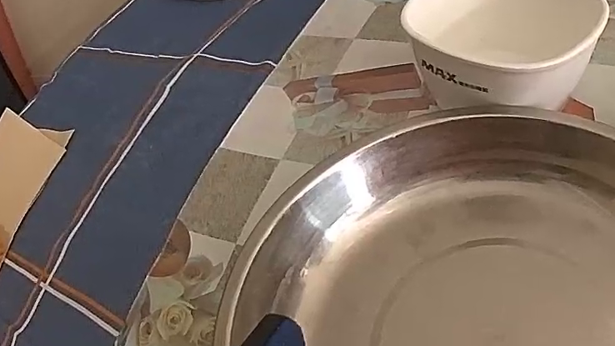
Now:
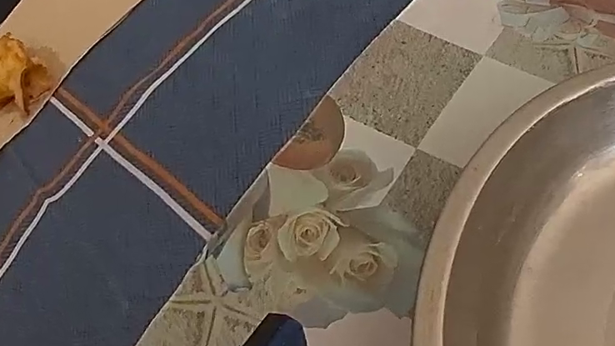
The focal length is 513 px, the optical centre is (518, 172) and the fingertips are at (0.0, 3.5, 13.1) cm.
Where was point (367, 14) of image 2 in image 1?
[200, 149]
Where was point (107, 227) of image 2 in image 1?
[55, 342]
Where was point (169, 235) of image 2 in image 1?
[94, 339]
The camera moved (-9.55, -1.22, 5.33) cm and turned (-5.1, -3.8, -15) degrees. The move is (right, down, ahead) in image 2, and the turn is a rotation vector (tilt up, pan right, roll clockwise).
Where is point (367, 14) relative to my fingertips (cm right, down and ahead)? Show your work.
Same point in image 1: (200, 149)
Lens distortion: too large to triangulate
Depth ~ 23.8 cm
Right of the camera ~ -7.5 cm
Down from the camera ~ -7.8 cm
Offset = (right, down, depth) - fingertips = (-7.5, -7.8, 23.8) - (0.0, 3.5, 13.1) = (-7.5, -11.3, 10.7) cm
Between the fingers? no
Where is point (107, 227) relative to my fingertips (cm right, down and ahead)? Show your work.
Same point in image 1: (55, 342)
Lens distortion: too large to triangulate
Depth ~ 15.4 cm
Right of the camera ~ -16.3 cm
Down from the camera ~ 2.2 cm
Offset = (right, down, depth) - fingertips = (-16.3, 2.2, 15.4) - (0.0, 3.5, 13.1) = (-16.3, -1.3, 2.3) cm
Between the fingers? no
